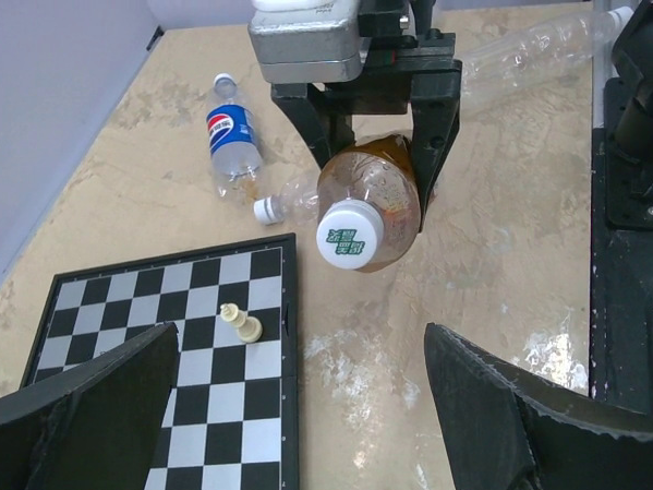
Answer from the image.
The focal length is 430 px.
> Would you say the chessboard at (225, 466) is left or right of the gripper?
left
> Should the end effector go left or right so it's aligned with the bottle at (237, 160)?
left
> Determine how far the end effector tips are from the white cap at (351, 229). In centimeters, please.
6.3
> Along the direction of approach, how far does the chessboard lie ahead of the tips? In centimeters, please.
3.4
